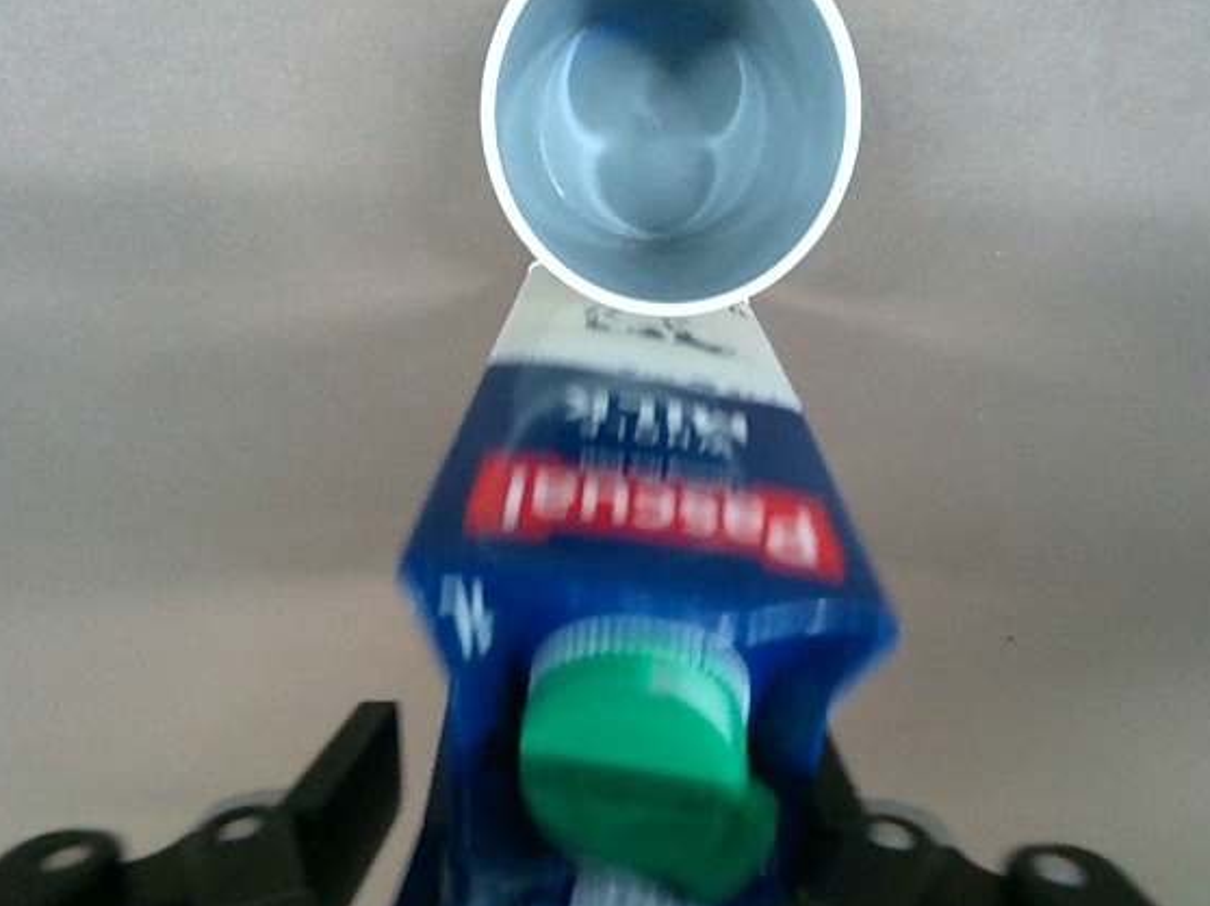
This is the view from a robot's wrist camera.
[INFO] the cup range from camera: 0.262 meters
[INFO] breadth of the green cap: 0.028 meters
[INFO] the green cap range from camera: 0.104 meters
